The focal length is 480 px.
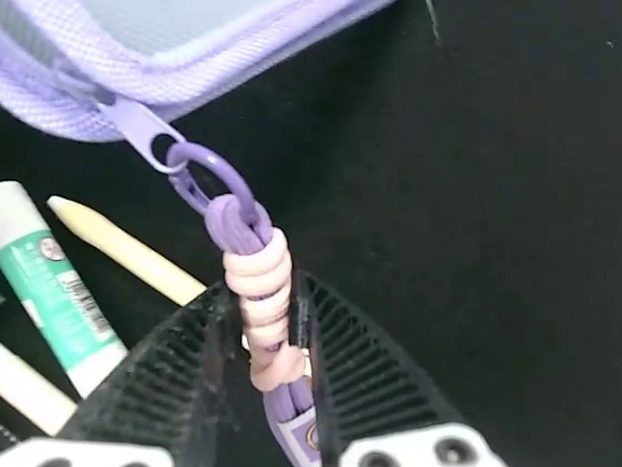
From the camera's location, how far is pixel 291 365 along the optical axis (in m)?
0.137

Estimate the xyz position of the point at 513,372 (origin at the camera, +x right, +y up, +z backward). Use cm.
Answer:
(9.3, -6.4, -22.4)

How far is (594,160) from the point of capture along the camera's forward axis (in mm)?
254

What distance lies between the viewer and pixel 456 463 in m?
0.076

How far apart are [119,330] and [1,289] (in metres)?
0.044

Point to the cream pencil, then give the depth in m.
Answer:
[125,251], 0.188 m

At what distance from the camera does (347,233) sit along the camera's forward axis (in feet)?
0.703

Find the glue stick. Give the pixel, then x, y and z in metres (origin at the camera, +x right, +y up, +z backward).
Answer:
[44,277], at (-0.092, -0.015, -0.170)

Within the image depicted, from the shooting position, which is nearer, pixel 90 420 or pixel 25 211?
pixel 90 420

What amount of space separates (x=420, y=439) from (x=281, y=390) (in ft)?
0.214

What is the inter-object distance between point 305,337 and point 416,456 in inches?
2.01

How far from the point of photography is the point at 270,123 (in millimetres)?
213

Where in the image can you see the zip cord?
(259, 273)

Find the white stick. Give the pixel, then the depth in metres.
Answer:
(15, 381), 0.174 metres

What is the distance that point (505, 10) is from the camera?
25.2 cm

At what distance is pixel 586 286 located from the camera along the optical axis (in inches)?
9.50

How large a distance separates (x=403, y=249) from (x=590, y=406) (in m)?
0.119

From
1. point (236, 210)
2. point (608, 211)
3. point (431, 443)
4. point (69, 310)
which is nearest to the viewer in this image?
point (431, 443)

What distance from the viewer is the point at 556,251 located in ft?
0.786

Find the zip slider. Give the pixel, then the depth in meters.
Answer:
(134,128), 0.138 meters

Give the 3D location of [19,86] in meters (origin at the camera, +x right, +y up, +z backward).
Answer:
(-0.085, 0.043, -0.143)

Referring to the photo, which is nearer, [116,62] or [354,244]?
[116,62]
